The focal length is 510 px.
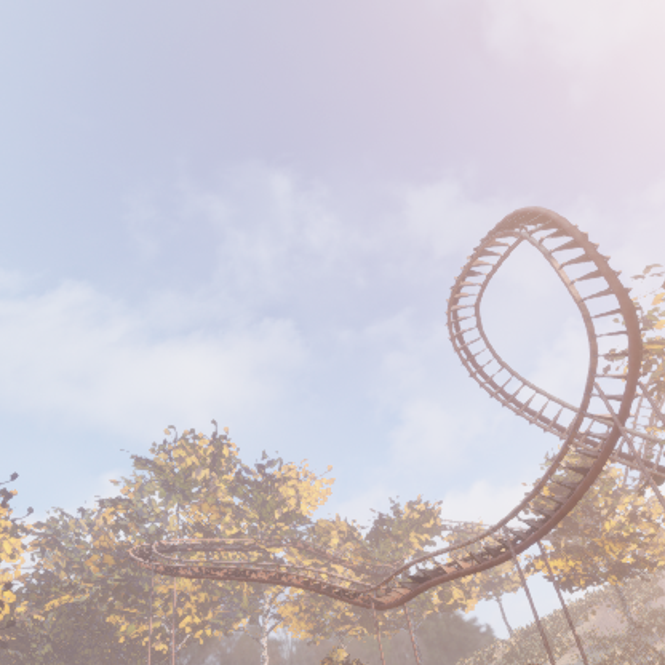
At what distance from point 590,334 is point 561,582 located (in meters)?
26.8

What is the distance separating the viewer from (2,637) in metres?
68.4

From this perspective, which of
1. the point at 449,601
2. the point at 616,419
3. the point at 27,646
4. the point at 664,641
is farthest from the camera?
the point at 27,646

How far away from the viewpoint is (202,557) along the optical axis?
214 ft

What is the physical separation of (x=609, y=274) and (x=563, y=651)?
47991 mm

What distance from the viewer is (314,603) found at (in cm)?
6505

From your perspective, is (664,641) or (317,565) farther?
(317,565)

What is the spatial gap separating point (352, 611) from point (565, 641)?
22731 mm

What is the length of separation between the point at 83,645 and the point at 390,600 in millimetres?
55654

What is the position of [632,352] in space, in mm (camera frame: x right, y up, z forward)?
(11164, -784, 19188)

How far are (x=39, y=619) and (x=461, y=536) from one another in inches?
2293

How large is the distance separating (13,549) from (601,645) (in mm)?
72270

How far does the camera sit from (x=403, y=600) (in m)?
27.4

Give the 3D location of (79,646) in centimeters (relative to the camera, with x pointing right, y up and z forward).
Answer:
(-3088, -3835, 6174)

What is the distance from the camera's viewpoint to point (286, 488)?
69768 millimetres

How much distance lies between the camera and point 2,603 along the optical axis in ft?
149

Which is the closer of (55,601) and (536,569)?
(536,569)

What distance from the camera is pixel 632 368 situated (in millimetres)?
19233

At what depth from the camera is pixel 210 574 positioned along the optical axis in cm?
3859

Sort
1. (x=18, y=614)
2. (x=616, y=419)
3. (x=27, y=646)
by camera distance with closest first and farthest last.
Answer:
(x=616, y=419), (x=27, y=646), (x=18, y=614)

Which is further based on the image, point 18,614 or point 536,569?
point 18,614

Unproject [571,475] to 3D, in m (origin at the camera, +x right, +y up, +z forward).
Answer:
(19.37, -11.70, 41.67)

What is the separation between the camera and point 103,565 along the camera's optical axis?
199 feet
